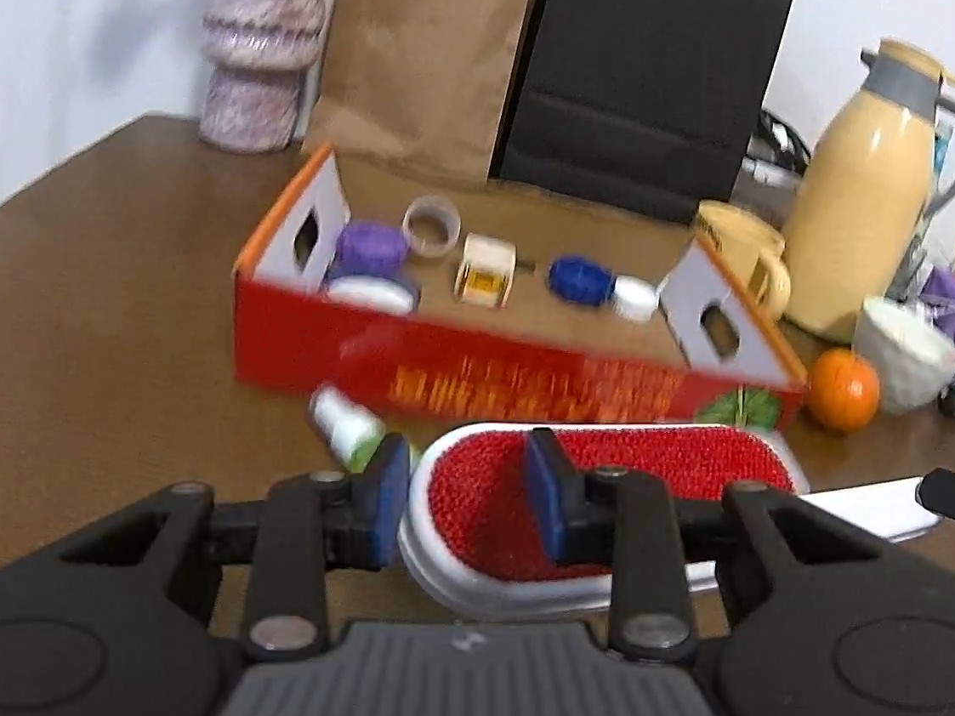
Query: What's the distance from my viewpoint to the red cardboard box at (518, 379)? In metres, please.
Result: 0.329 metres
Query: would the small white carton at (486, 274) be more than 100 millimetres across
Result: no
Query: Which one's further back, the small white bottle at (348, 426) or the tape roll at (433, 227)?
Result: the tape roll
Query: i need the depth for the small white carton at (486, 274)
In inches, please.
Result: 18.4 inches
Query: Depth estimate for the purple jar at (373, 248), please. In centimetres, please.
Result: 46.6 centimetres
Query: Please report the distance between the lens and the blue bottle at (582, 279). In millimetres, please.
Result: 519 millimetres
